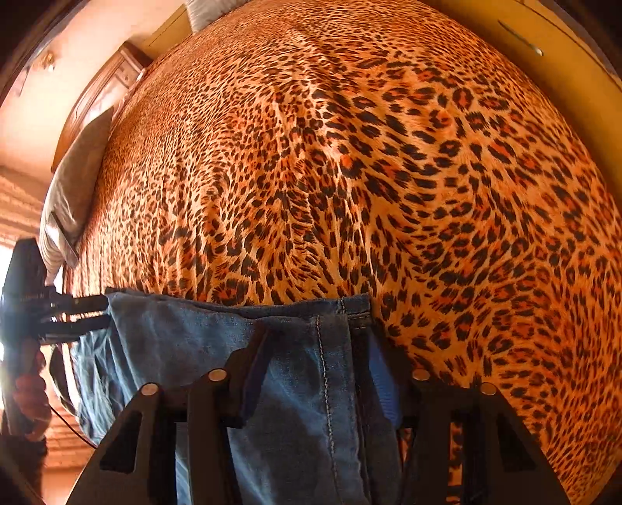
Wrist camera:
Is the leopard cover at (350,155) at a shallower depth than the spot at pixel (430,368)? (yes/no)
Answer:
No
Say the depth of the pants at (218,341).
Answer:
About 0.136 meters
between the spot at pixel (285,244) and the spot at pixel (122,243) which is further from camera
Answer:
The spot at pixel (122,243)
